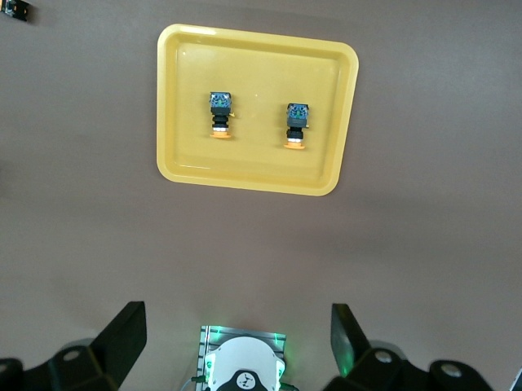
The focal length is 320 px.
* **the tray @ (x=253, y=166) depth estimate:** 602 millimeters
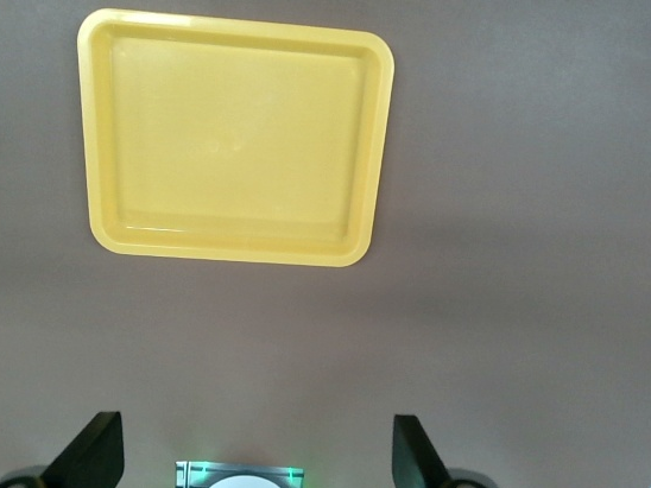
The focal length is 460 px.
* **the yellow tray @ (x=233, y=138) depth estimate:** 536 millimeters
